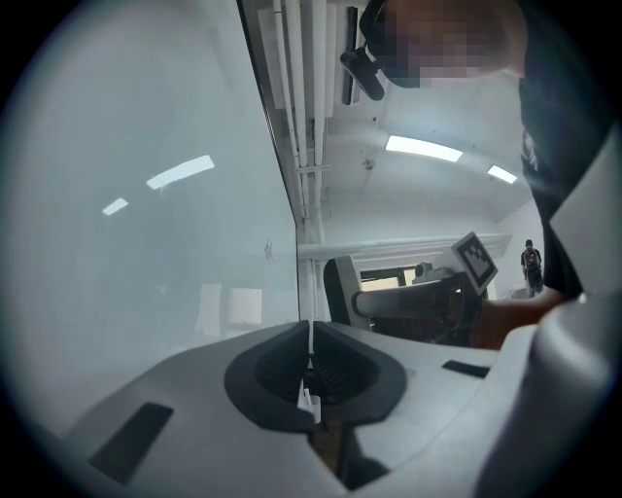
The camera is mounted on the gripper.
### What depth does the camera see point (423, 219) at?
2589 mm

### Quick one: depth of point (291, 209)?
632 mm

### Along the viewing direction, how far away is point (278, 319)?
305 mm

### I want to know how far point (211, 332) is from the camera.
100 mm

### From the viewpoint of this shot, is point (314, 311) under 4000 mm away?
Yes

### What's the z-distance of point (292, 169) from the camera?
2076 mm

